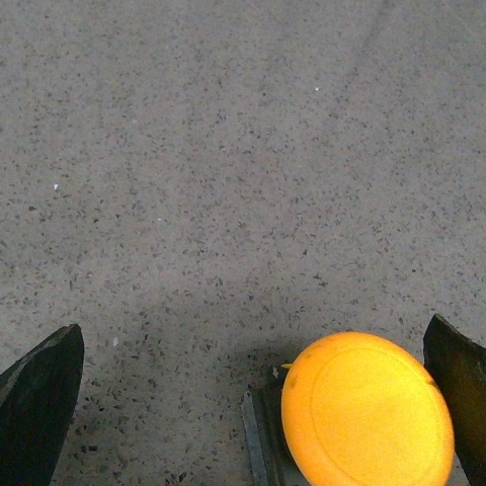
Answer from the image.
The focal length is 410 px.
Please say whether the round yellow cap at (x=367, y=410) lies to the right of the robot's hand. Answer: Yep.
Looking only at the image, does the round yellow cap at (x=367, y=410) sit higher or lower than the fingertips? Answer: Lower.
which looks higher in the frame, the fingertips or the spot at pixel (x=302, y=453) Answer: The fingertips.
